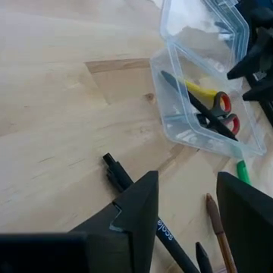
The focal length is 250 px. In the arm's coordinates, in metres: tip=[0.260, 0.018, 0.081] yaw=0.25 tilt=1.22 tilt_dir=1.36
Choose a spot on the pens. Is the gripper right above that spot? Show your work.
Pens: at (119, 174)
Spot straight below the gripper: (74, 224)
Error right in the picture ≈ 0.023 m
Error up in the picture ≈ 0.043 m
Picture right, in the arm's axes = (cos(yaw), sin(yaw)) = (cos(0.25), sin(0.25)) = (0.969, 0.247)
Picture up, in the arm's axes = (-sin(yaw), cos(yaw)) = (-0.247, 0.969)
Move = error right × picture right + error up × picture up = 0.023 × (0.969, 0.247) + 0.043 × (-0.247, 0.969) = (0.012, 0.047) m
Goal = tip + move = (0.260, 0.018) + (0.012, 0.047) = (0.272, 0.065) m
Distance to move = √(0.012² + 0.047²) = 0.049 m
Lined up (within 0.02 m)? 0.049 ≥ 0.02, so no
